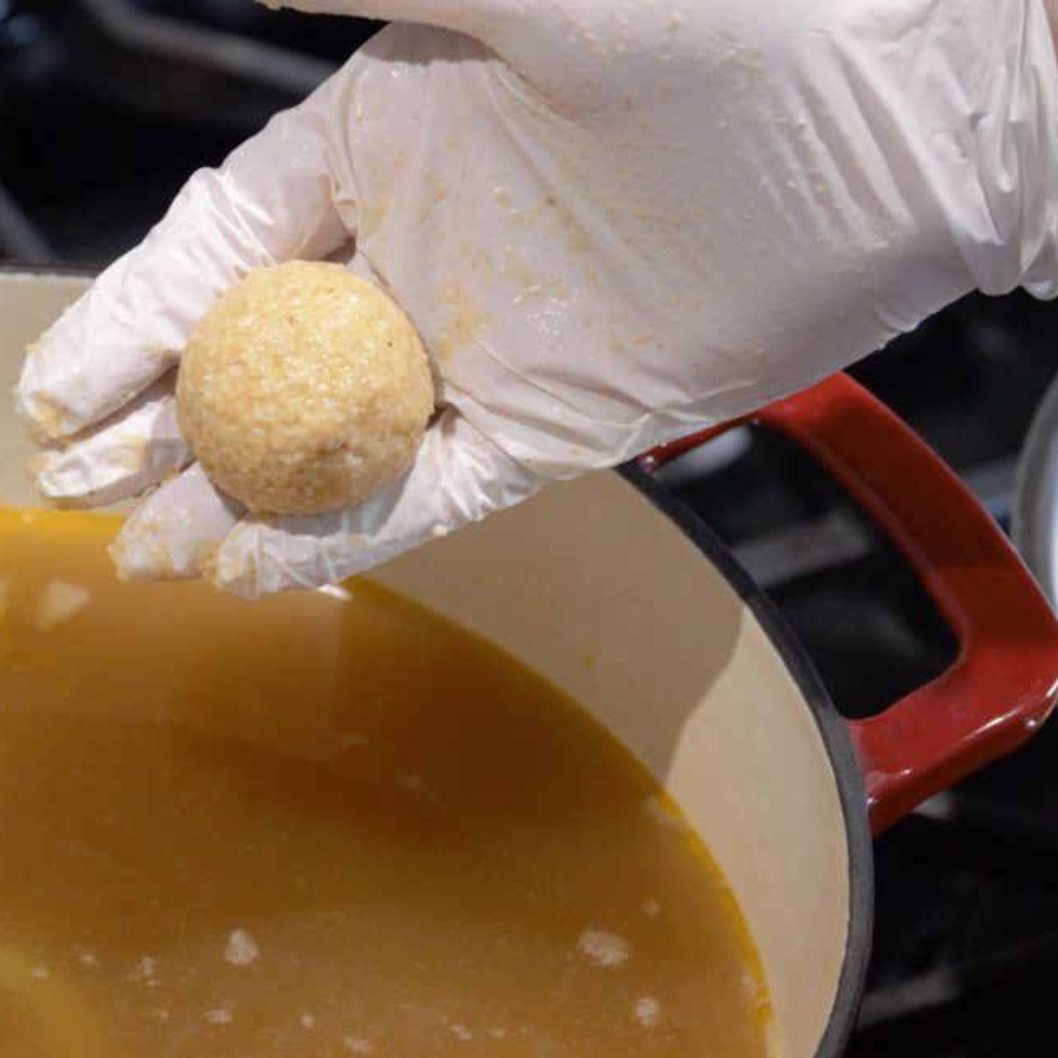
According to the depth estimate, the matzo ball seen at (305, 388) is 0.422 m from the camera.
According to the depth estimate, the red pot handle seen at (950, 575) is 0.443 m from the camera.
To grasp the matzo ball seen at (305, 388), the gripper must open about 0.041 m.
